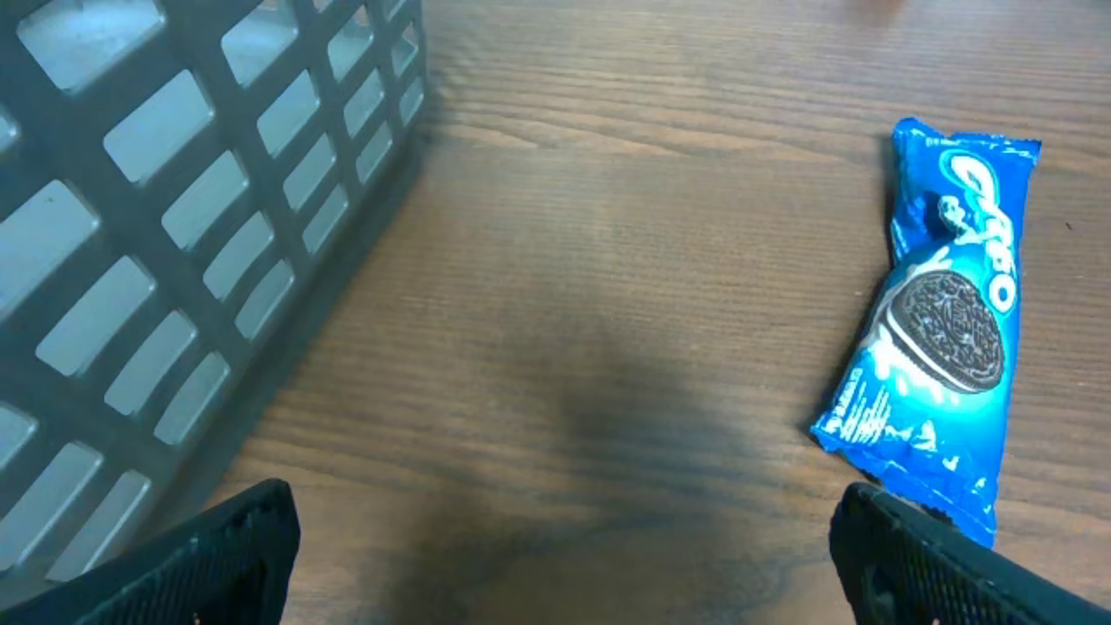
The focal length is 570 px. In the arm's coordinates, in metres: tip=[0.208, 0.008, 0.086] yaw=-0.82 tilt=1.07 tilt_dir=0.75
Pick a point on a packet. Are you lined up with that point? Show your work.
Packet: pixel (912, 422)
Where the gripper would land if lowered straight down: (553, 601)
Offset right in the picture ≈ 0.119 m
Offset up in the picture ≈ 0.050 m
Picture right, in the arm's axes = (cos(yaw), sin(yaw)) = (cos(-0.82), sin(-0.82)) = (0.682, -0.731)
Picture up, in the arm's axes = (-sin(yaw), cos(yaw)) = (0.731, 0.682)
Move = offset right × picture right + offset up × picture up = 0.119 × (0.682, -0.731) + 0.050 × (0.731, 0.682) = (0.118, -0.053) m
Target = tip + move = (0.208, 0.008) + (0.118, -0.053) = (0.326, -0.045) m
Distance to move = √(0.118² + (-0.053)²) = 0.129 m
Lined up (within 0.02 m)? 0.129 ≥ 0.02, so no
